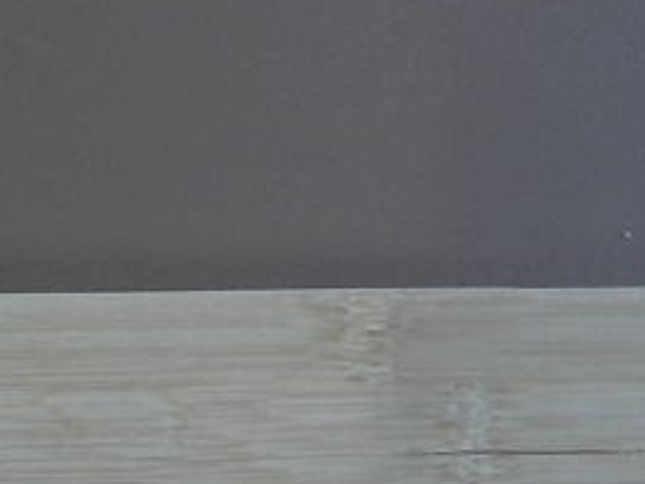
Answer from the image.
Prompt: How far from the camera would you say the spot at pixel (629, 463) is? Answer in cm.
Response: 24.1

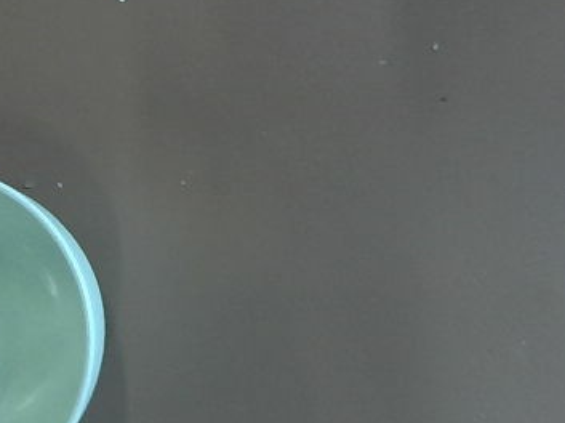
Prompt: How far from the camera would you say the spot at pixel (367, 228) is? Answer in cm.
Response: 32.6

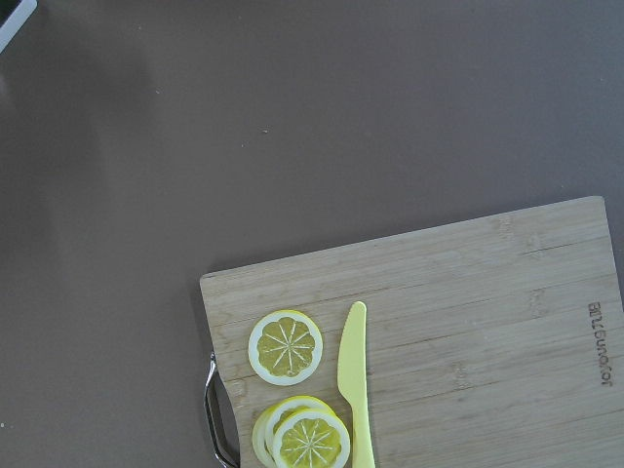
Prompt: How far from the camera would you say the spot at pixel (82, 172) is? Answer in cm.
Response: 36.3

